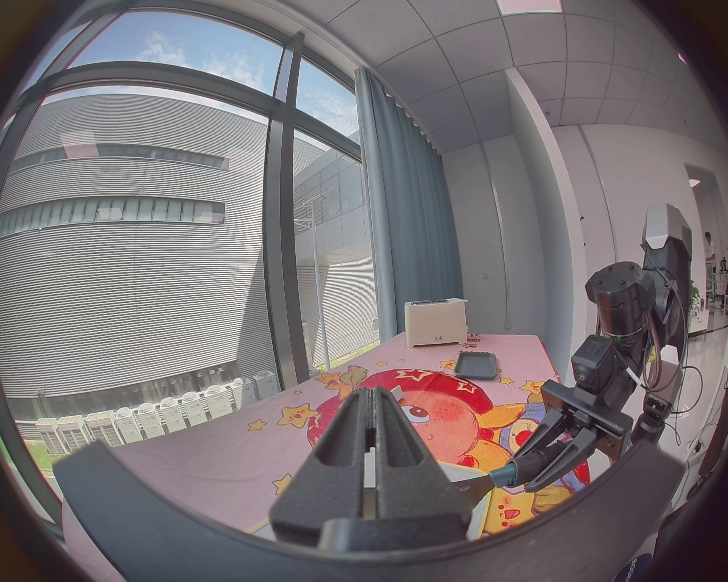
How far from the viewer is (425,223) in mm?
1705

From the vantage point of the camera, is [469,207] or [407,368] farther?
[469,207]

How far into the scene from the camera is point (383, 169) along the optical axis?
3.742 ft

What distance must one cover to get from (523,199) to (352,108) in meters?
2.262

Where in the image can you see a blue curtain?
[409, 220]

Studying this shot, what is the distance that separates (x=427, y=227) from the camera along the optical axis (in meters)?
1.723

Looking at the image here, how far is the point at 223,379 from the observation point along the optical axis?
2.143ft

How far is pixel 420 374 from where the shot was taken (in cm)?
47.9

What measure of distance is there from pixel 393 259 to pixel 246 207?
806mm

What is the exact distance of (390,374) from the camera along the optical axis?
501 mm

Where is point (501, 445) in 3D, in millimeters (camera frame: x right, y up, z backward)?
(197, -224, -202)

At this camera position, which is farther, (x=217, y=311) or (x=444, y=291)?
(x=444, y=291)

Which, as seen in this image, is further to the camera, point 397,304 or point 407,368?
point 397,304

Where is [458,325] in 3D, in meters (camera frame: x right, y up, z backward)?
(0.340, -0.128, -0.666)

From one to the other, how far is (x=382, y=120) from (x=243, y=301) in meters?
1.495

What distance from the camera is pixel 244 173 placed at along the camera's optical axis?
2.387 feet

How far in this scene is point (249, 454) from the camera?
22.3 cm

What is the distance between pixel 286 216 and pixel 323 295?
45.5cm

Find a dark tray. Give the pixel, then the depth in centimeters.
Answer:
(476,364), 47.6 centimeters
